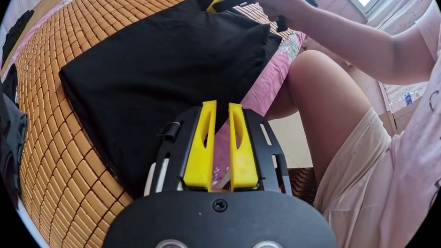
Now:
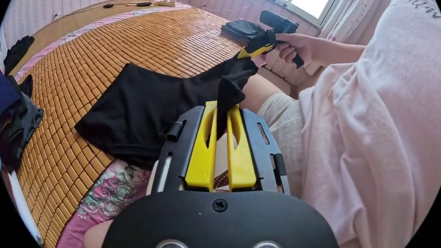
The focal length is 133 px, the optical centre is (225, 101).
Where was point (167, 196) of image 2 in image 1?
on the gripper
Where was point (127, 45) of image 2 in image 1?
[145, 0]
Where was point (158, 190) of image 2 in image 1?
on the gripper
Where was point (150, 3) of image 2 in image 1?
out of view
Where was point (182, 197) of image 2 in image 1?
on the gripper
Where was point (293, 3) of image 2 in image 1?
out of view
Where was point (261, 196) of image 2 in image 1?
on the gripper
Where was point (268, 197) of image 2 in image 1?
on the gripper
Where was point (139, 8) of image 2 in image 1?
out of view
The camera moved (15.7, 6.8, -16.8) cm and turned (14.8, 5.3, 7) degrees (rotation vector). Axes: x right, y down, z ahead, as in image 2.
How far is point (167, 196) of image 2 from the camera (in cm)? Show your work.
In image 1: it moves with the camera, so can't triangulate
Depth by eye ≈ 4.7 cm
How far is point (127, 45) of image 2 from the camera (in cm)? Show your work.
In image 1: (145, 0)
Lens distortion: too large to triangulate
Depth by eye ≈ 53.8 cm
